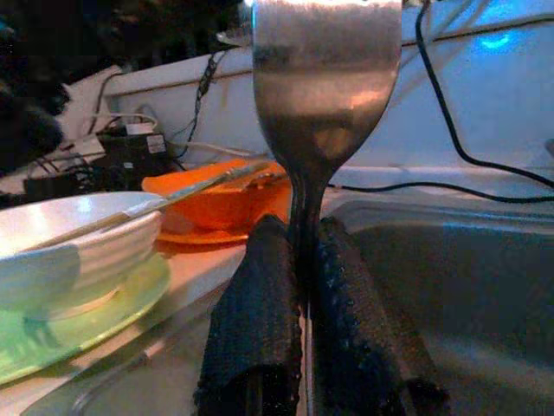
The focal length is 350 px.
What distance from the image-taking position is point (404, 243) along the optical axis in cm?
38.3

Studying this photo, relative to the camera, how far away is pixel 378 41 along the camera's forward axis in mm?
91

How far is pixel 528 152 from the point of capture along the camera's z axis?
0.383 m

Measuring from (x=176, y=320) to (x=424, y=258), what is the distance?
27.3cm

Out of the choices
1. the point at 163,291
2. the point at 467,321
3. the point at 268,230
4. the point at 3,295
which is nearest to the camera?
the point at 268,230

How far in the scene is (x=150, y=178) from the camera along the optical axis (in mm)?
448

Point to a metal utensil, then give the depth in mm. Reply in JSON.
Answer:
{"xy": [324, 86], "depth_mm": 94}

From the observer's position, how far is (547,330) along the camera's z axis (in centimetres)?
33.0

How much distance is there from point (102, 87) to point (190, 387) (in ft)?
2.637

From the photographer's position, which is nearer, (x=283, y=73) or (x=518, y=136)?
(x=283, y=73)

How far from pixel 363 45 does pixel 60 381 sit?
0.706ft

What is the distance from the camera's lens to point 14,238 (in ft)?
0.912

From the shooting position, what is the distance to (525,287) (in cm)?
33.3

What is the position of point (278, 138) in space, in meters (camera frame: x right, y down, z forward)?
(0.001, -0.018, 0.096)

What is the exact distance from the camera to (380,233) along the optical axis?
38.6 cm

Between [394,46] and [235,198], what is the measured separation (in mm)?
282

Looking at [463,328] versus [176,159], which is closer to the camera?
[463,328]

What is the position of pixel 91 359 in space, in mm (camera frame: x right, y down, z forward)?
(-107, 91, 199)
